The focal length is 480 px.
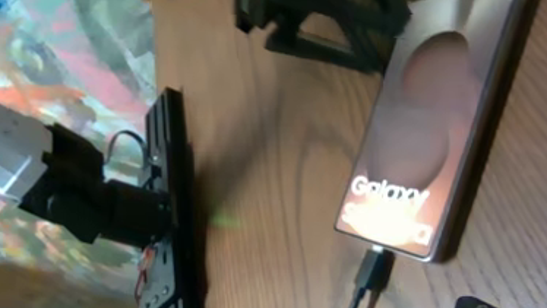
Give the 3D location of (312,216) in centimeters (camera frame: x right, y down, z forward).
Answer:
(2.7, 4.6, 35.3)

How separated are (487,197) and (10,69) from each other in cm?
100.3

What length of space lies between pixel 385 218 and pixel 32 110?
3.281ft

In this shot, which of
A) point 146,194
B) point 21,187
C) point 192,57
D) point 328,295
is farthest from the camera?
point 192,57

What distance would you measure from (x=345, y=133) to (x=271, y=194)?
3.33 inches

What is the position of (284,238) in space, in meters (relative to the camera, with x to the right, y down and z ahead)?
(0.007, 0.066, 0.369)

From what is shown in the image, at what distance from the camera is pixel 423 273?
271mm

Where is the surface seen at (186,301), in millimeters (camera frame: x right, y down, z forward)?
(-80, 136, 423)

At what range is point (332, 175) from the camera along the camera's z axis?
1.154ft

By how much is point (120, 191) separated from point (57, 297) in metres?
1.465

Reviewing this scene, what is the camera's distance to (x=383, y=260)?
28.9 centimetres

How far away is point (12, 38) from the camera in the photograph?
0.922 meters

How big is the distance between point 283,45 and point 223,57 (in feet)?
0.759

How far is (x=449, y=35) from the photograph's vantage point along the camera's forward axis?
0.990ft

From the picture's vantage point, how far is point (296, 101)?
1.376 ft

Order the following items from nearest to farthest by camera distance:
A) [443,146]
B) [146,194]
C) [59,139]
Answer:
[443,146], [59,139], [146,194]

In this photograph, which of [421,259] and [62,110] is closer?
[421,259]

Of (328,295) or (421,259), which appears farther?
(328,295)

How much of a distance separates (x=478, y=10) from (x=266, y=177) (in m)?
0.198

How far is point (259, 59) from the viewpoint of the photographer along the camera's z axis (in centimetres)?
49.2

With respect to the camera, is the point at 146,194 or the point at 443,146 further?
the point at 146,194

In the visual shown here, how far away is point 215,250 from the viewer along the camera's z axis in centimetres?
43.8

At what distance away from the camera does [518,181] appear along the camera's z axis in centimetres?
25.1
